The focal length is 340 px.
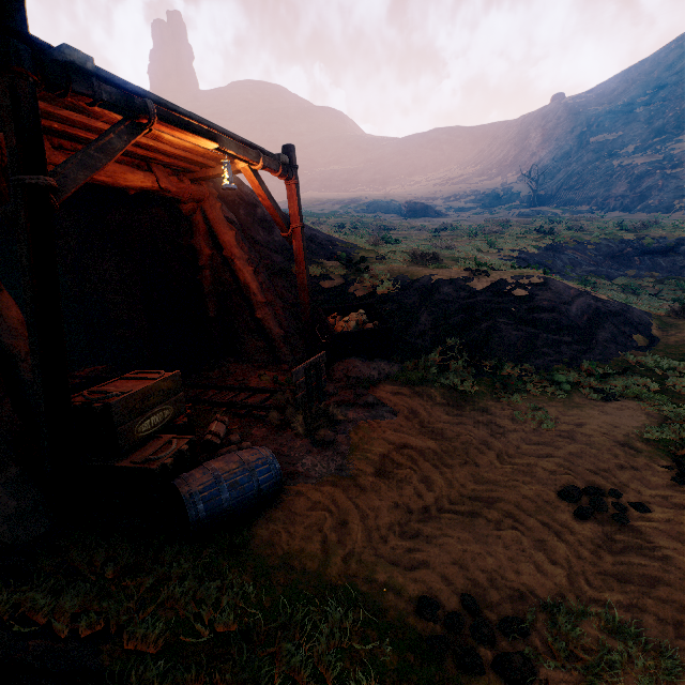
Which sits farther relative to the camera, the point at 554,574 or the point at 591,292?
the point at 591,292

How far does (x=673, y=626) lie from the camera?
8.51ft

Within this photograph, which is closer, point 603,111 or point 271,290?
point 271,290

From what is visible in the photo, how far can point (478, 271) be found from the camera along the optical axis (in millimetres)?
10227

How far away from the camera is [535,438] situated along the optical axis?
530 centimetres

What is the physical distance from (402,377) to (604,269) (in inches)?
708

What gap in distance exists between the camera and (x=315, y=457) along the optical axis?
4.68 m

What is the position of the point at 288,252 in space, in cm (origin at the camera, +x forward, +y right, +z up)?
(1100, -174, 290)

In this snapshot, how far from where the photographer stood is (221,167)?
7.16 meters

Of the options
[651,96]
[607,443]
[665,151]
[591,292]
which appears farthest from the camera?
[651,96]

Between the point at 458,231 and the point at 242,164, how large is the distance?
2781cm

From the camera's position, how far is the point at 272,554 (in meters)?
3.26

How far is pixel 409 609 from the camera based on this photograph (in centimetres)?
278

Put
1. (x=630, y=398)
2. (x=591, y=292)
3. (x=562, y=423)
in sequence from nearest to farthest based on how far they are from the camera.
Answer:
(x=562, y=423) < (x=630, y=398) < (x=591, y=292)

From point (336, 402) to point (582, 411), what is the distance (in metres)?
4.41

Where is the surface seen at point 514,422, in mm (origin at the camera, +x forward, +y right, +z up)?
(5848, 2933, -1361)

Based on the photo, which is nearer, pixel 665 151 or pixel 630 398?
pixel 630 398

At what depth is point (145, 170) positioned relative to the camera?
6.64m

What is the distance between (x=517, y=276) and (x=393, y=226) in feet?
94.2

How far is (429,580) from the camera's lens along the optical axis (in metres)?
3.02

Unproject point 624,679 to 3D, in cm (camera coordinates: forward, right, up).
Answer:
(228, 187, -224)

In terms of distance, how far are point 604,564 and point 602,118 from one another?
269ft

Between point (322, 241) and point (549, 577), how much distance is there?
12141 mm
